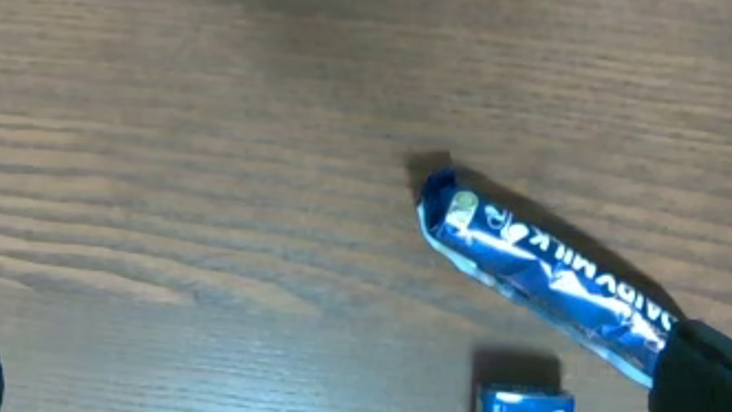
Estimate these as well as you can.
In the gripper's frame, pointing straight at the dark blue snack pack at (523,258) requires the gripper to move down.
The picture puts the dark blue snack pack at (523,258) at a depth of 30.5 cm.
